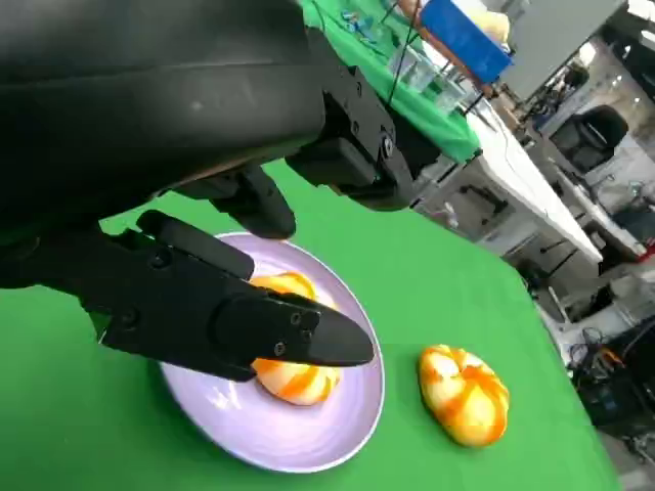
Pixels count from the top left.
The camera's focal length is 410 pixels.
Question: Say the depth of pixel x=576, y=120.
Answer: about 3066 millimetres

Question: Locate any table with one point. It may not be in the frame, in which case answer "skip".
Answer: x=409, y=267

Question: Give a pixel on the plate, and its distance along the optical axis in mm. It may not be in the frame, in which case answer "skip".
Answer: x=338, y=430, 307 millimetres

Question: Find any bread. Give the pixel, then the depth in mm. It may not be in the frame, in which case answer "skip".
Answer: x=292, y=374, 291 millimetres

